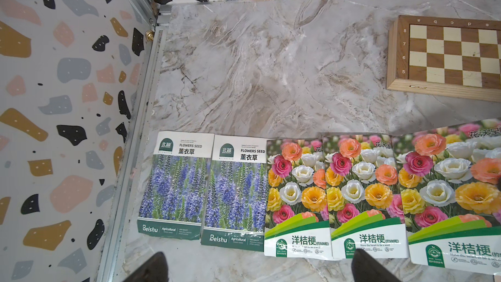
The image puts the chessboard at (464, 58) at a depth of 29.5 cm.
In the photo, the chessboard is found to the right of the gripper.
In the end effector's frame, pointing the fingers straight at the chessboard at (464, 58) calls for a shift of 32.4 cm to the right and 8.4 cm up.
